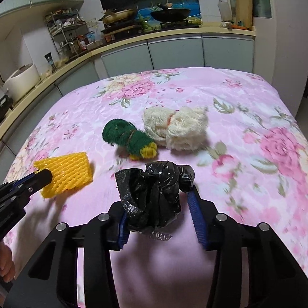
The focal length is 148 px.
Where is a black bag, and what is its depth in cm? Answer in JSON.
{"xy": [155, 188], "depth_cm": 9.3}
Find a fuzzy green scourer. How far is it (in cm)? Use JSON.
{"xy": [126, 138], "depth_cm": 15.9}
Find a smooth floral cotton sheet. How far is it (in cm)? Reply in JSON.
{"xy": [248, 111], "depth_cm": 19.3}
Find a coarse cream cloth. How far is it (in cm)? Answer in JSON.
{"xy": [179, 128], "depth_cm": 14.1}
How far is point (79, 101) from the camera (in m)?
0.332
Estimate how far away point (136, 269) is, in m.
0.099
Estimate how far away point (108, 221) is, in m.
0.071
